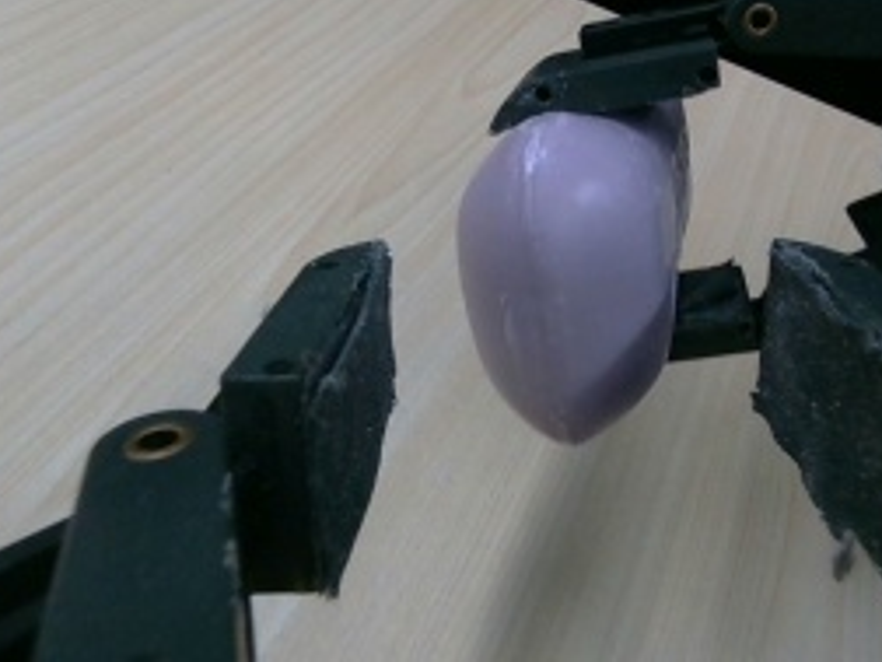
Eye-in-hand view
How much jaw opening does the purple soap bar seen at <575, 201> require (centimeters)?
3.6 centimeters
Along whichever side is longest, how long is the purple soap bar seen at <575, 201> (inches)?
2.1 inches
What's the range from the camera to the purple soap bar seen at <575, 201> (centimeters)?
11.4 centimeters
